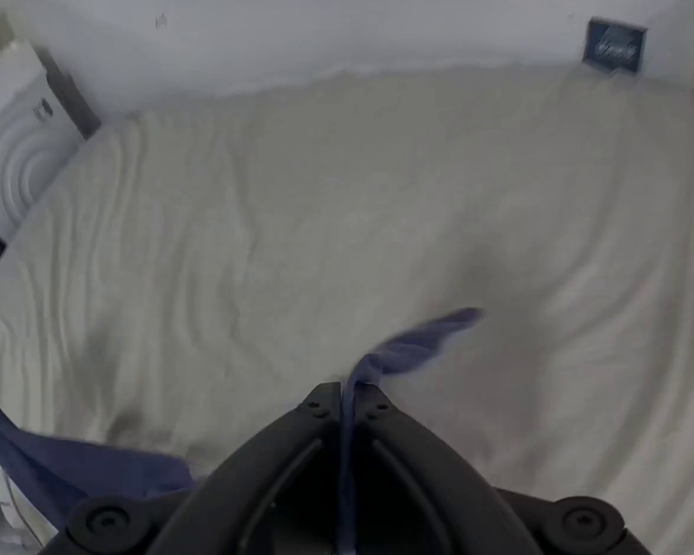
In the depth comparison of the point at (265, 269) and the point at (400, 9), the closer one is the point at (265, 269).
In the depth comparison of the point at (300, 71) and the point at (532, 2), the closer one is the point at (532, 2).
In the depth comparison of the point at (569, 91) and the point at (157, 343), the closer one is the point at (157, 343).
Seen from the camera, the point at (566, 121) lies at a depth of 18.3 in.
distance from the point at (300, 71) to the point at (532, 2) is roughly 25.6 in
